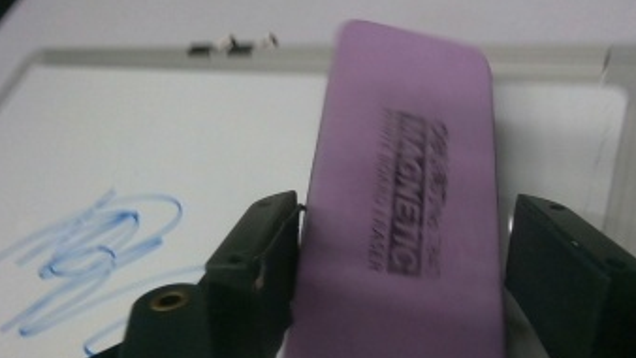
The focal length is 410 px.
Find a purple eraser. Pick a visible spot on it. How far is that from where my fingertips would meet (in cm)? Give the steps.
Where the fingertips would meet: at (396, 227), depth ≈ 11.2 cm
Purple eraser: at (394, 357), depth ≈ 8.4 cm
Forward = object depth - fingertip depth = 8.4 - 11.2 = -2.8 cm
Right of the fingertips ≈ -0.3 cm
Down from the fingertips ≈ 2.5 cm
Straight-line distance = √(forward² + right² + down²) = √((-2.8)² + (-0.3)² + 2.5²) = 3.8 cm
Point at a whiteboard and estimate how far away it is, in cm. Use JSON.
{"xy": [125, 157], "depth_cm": 22.8}
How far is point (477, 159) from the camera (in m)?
0.11
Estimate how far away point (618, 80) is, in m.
0.14
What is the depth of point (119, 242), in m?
0.20
